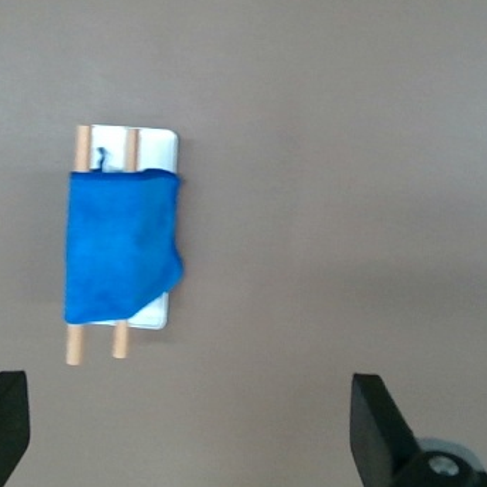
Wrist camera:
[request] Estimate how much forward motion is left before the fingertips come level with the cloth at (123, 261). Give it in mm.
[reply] 389
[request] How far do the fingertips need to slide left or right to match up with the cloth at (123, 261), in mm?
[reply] 91 left
